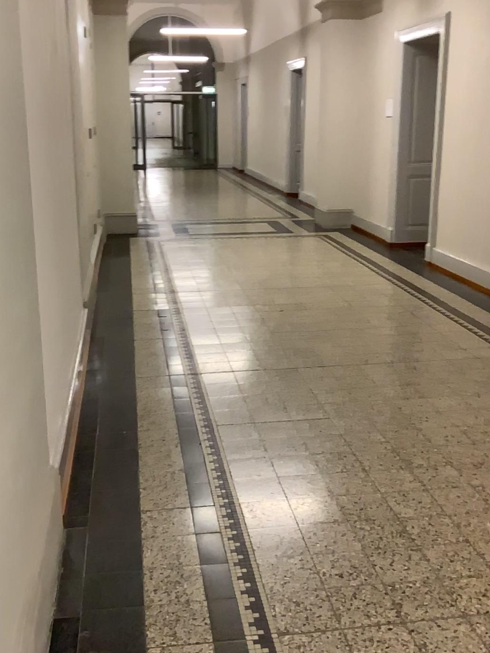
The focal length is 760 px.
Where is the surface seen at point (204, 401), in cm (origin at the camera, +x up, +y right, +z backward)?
(-41, -22, -419)

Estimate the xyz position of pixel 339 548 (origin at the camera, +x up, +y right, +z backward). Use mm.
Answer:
(-803, 345, -2814)

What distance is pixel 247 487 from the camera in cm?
326

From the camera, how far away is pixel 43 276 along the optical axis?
2.83 meters

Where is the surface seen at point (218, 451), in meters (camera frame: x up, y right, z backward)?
(-0.58, -0.12, -3.59)

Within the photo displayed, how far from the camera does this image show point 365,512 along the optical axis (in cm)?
306

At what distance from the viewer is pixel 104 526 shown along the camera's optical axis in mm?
2949

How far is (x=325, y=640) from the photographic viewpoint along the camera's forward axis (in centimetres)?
234

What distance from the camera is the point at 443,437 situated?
3.74 metres

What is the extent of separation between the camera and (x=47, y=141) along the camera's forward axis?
3.06m

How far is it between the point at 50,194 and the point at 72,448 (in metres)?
1.22

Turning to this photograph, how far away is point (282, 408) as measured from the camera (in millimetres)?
4104

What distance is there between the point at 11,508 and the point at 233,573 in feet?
3.17

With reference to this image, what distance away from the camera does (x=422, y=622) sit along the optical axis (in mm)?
2422
